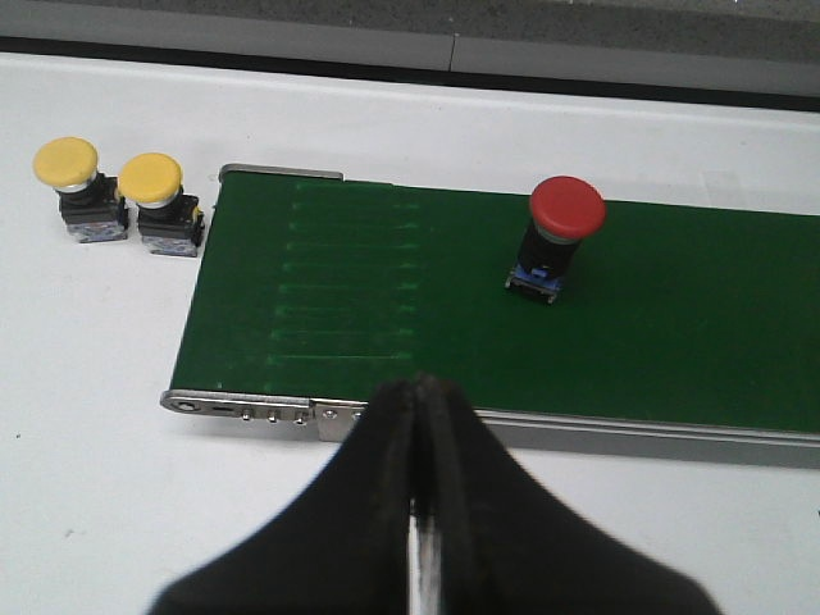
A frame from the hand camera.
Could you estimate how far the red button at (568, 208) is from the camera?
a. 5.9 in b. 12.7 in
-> b
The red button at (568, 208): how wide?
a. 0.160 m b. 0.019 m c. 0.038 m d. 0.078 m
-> c
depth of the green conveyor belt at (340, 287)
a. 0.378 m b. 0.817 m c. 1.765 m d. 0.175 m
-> a
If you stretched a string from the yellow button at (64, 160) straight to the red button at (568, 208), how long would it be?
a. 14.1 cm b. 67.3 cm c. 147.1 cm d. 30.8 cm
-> d
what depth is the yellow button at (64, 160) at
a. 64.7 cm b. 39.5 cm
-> b
